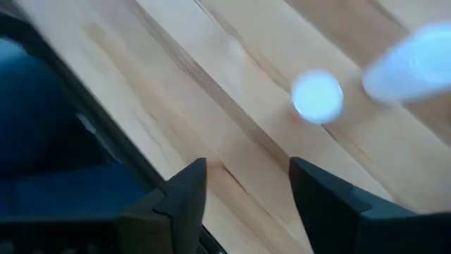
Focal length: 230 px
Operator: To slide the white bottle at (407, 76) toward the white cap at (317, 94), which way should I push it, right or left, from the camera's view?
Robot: Left.
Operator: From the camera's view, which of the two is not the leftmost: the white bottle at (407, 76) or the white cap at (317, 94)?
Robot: The white bottle.
